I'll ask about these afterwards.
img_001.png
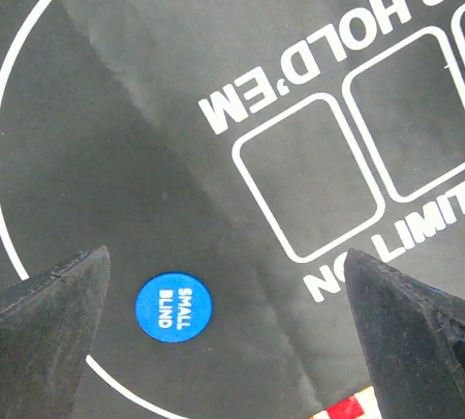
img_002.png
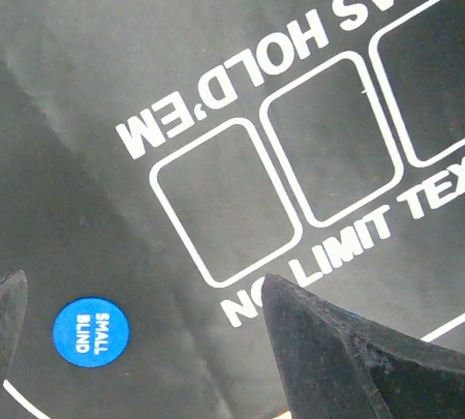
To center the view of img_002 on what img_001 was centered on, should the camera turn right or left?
Left
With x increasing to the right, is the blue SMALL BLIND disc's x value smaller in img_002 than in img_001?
Yes
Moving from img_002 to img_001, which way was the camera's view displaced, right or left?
Left
